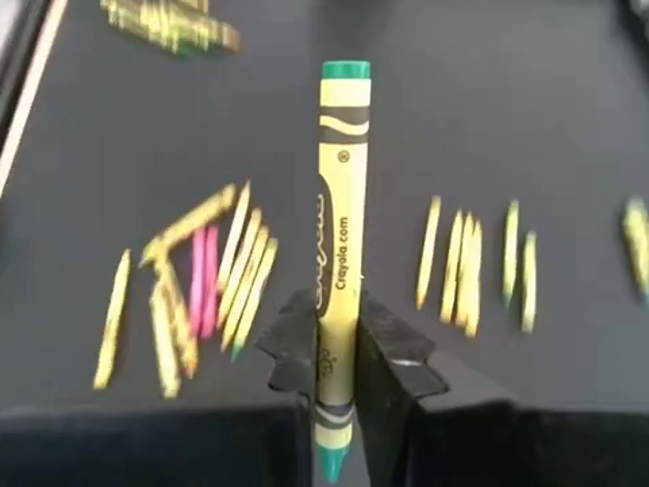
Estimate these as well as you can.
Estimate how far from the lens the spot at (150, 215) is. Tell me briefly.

Roughly 0.35 meters from the viewpoint.

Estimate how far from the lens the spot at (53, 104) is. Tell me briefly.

Roughly 0.38 meters from the viewpoint.

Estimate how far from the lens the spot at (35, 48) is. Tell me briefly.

Roughly 0.40 meters from the viewpoint.

